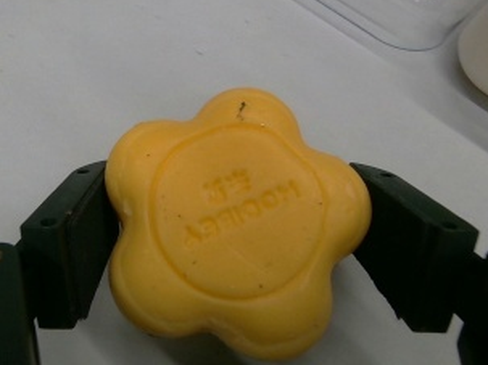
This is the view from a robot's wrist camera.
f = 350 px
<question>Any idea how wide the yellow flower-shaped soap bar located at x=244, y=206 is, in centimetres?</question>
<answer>Something like 5.3 centimetres.</answer>
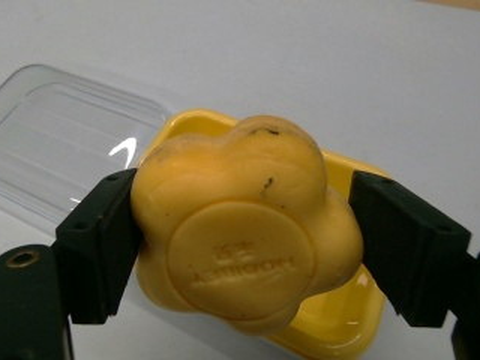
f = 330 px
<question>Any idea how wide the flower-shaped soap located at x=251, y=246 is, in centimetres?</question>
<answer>Something like 5.4 centimetres.</answer>
